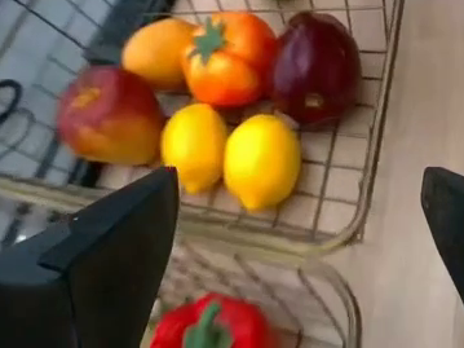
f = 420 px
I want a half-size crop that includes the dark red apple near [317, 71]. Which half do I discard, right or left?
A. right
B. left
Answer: B.
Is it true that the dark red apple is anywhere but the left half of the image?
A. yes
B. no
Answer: A.
